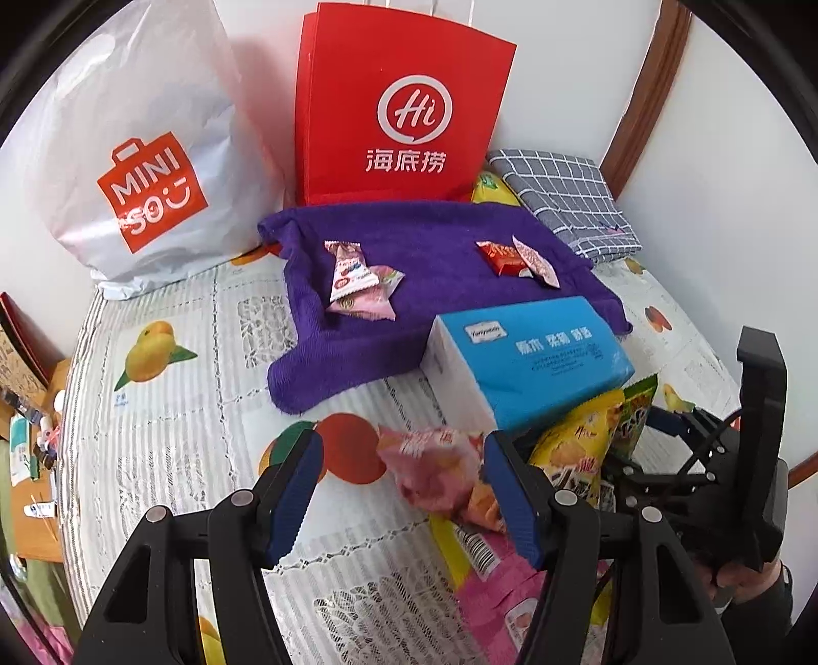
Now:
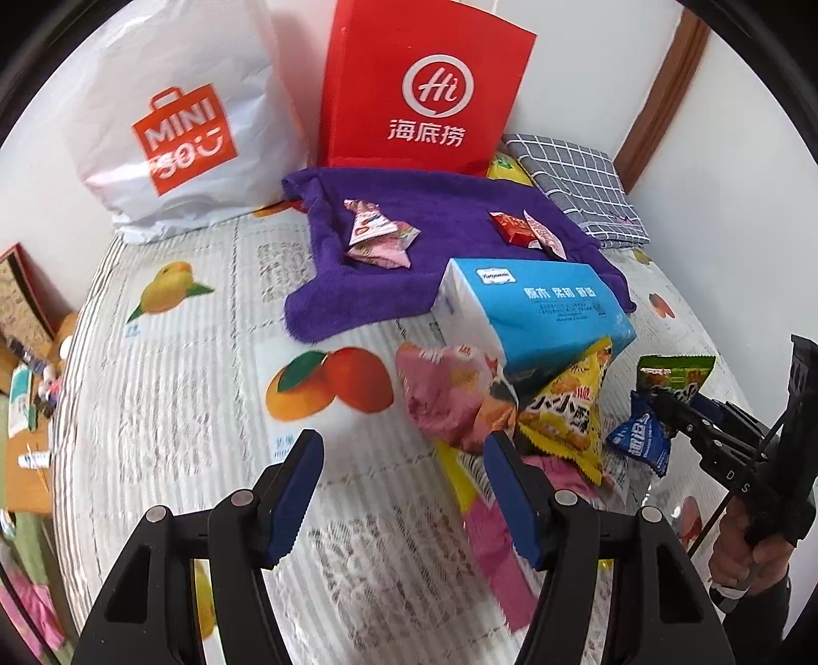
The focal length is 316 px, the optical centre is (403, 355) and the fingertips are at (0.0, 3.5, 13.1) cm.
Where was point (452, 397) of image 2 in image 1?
[441, 482]
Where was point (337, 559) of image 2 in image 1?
[343, 624]
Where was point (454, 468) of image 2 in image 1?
[449, 543]
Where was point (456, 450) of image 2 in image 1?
[451, 524]
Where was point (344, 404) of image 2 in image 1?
[336, 477]
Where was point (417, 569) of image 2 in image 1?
[420, 628]
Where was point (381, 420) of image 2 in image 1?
[375, 492]
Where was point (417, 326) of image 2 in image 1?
[406, 383]
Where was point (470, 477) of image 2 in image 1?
[465, 551]
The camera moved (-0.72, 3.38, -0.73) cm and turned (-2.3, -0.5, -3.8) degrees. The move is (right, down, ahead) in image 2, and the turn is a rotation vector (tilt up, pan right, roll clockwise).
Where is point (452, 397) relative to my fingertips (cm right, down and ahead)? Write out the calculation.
Same point in image 1: (441, 482)
Lens distortion: too large to triangulate
Depth by eye ≈ 15.6 cm
Right of the camera = (x − centre x) × depth / focal length = (452 − 403) × 15.6 / 316 = 2.4 cm
Down from the camera = (y − centre y) × depth / focal length = (397 − 355) × 15.6 / 316 = 2.1 cm
From the fingertips = (right, down, depth) − fingertips = (2.4, 2.1, 15.6) − (0.0, 3.5, 13.1) = (2.4, -1.4, 2.5) cm
Between the fingers? no
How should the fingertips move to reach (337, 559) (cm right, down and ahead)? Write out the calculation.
Same point in image 1: (343, 624)
Lens distortion: too large to triangulate
Depth by eye ≈ 13.8 cm
Right of the camera ≈ -3.5 cm
Down from the camera ≈ 10.8 cm
From the fingertips = (right, down, depth) − fingertips = (-3.5, 10.8, 13.8) − (0.0, 3.5, 13.1) = (-3.5, 7.3, 0.7) cm
Between the fingers? no
